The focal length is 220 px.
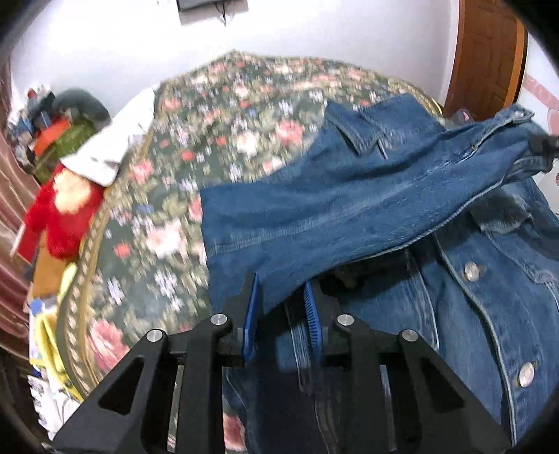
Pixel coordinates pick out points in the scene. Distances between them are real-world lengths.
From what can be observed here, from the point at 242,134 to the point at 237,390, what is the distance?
1.157 feet

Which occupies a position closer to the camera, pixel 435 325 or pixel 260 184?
pixel 435 325

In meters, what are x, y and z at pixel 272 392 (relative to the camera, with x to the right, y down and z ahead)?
(-0.006, 0.129, 0.128)

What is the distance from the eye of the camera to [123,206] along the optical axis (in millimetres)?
245

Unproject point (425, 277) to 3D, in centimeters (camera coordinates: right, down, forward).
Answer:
(11.5, 4.1, 13.8)

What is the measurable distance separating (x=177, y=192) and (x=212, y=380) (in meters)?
0.285

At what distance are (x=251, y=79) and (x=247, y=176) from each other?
39.0 cm

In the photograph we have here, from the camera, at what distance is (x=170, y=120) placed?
40.9cm

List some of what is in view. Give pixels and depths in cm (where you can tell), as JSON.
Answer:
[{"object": "wooden door", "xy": [485, 52]}, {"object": "red plush toy", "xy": [59, 217]}, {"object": "white cloth", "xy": [115, 139], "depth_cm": 39.6}, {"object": "floral bedspread", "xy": [209, 139], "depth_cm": 34.0}, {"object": "blue denim jacket", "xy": [471, 314]}]

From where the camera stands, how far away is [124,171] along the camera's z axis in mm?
329

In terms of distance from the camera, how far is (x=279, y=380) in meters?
0.135

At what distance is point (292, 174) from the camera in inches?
10.21

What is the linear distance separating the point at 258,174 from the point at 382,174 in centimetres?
17.2

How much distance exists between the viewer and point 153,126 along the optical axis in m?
0.410

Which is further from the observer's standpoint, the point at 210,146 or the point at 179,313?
the point at 210,146

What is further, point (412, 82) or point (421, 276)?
point (412, 82)

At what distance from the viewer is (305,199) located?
224mm

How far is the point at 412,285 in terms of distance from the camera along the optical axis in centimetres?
14.1
